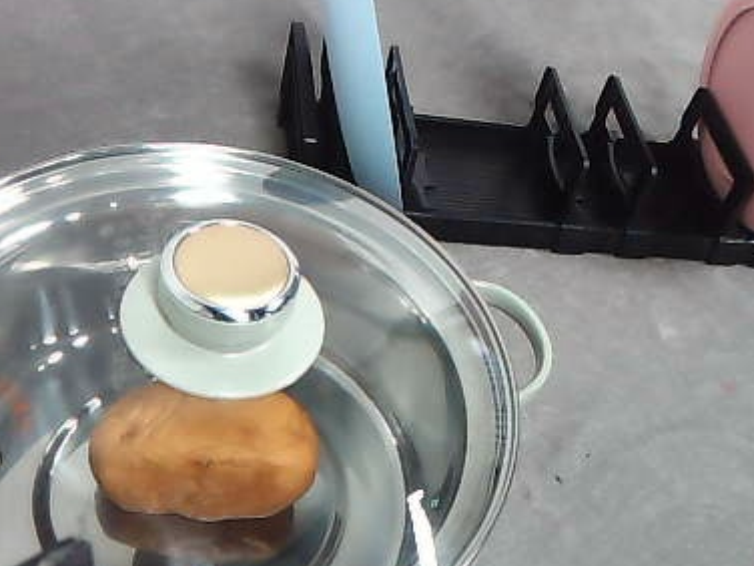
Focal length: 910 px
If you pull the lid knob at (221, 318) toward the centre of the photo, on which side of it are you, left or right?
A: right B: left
A
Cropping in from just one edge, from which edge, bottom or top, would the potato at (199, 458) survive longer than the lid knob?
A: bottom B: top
B
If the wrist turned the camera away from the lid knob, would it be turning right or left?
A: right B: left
A
